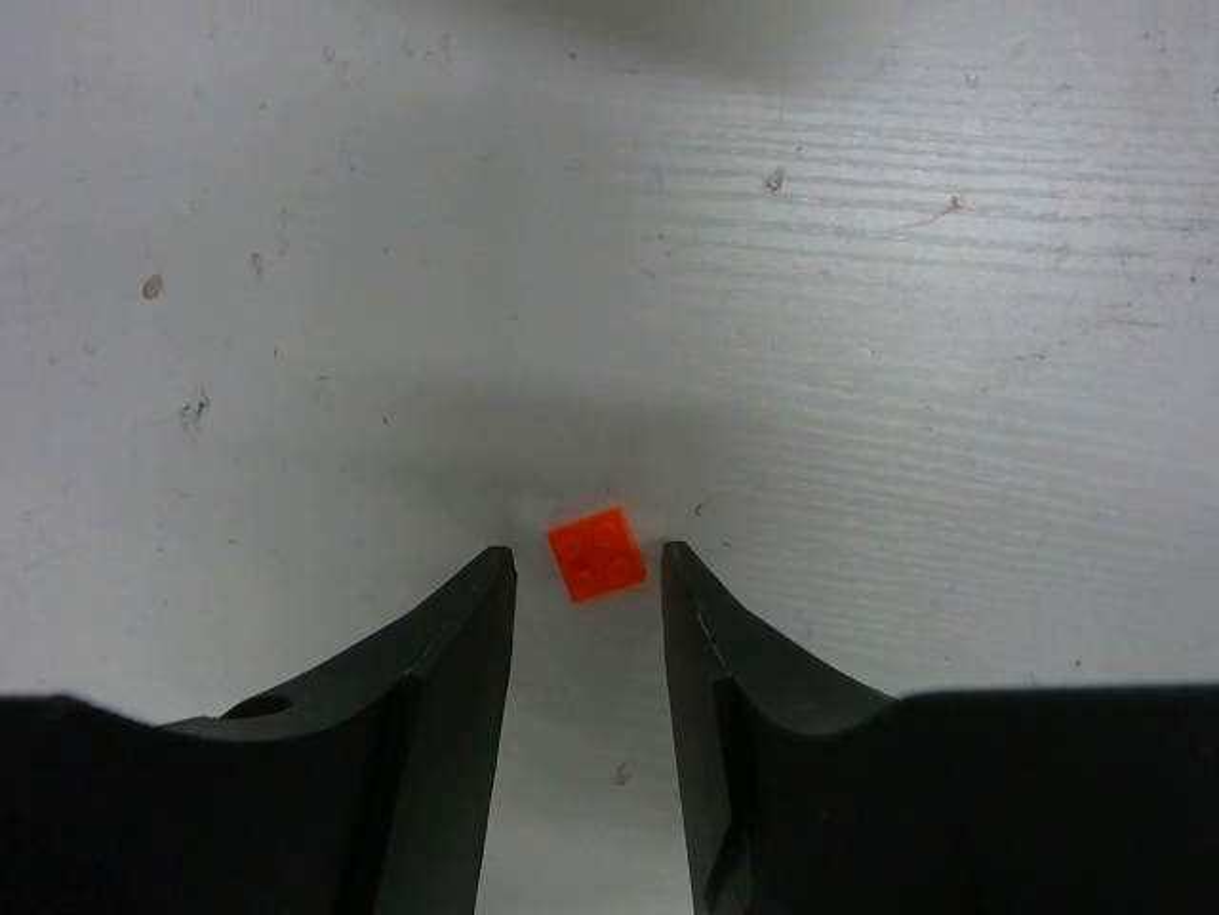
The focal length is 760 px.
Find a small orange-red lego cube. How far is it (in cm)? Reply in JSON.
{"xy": [599, 557], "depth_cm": 15.3}
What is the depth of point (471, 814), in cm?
9.9
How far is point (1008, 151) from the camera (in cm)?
13.3
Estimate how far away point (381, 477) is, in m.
0.16
